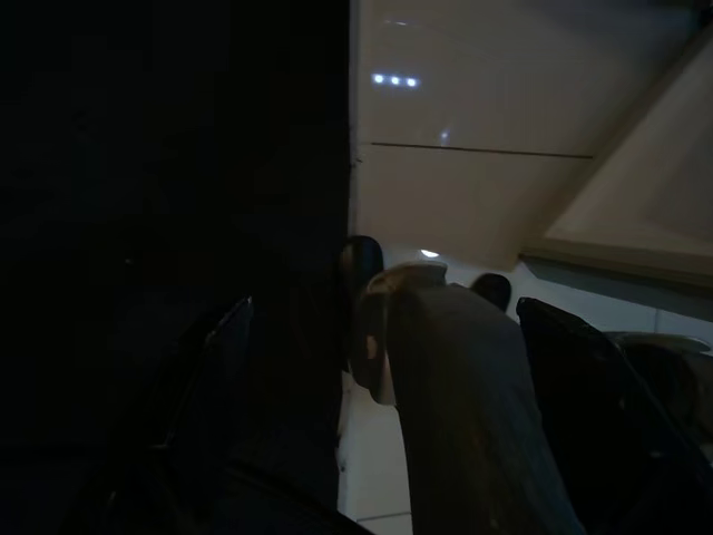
Q1. Which lies at a shorter distance from the camera: point (674, 426) or point (347, 237)?
A1. point (674, 426)

Q2. Along the viewing direction, how far away is point (684, 348) in cm?
A2. 36.6 cm

Q3. How far are point (347, 237) and point (402, 148) from each other in cm?
A3. 14.9 cm

Q4. Estimate how far point (305, 429) lies from point (684, 348) in the physical scene. Measure in cm.
A4. 46.6 cm

